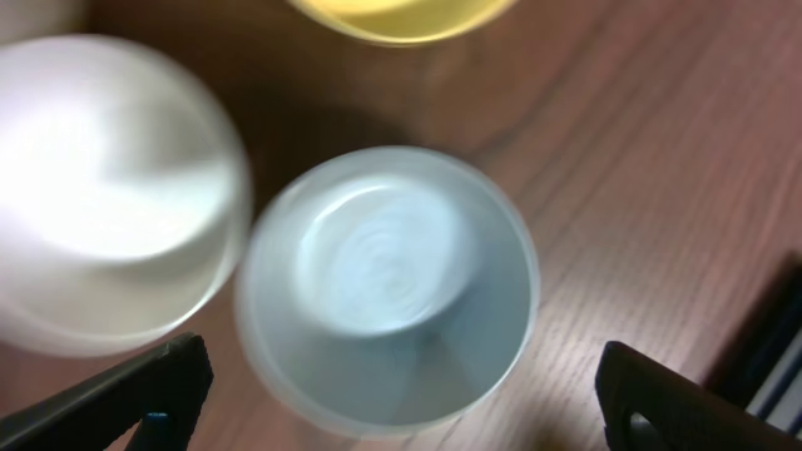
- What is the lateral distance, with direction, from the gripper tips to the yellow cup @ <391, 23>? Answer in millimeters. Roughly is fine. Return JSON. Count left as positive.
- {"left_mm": 4}
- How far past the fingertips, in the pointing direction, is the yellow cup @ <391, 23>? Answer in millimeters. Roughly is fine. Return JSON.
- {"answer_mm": 140}
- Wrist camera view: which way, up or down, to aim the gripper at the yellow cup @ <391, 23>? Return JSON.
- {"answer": "up"}
